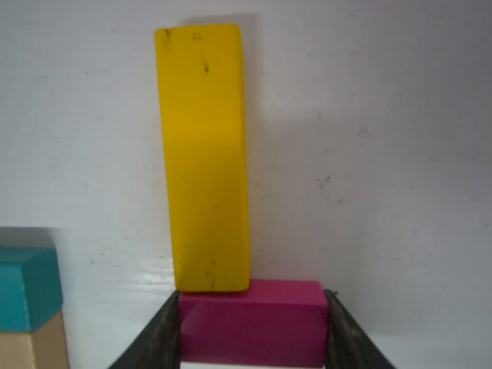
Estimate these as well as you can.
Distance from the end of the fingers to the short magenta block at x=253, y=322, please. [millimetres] Approx. 16 millimetres
